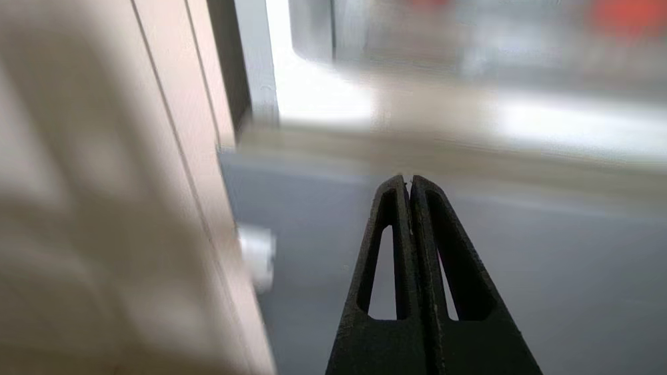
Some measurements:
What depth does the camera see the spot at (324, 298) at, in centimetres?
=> The depth is 50.8 centimetres.
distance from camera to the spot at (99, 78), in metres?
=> 0.467 metres or so.
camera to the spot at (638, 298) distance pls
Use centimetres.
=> The camera is 40.7 centimetres from the spot at (638, 298).
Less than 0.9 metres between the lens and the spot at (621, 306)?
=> yes
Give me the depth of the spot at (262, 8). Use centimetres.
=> Somewhere near 36.6 centimetres.
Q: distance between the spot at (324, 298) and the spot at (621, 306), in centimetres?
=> ~32.3 centimetres
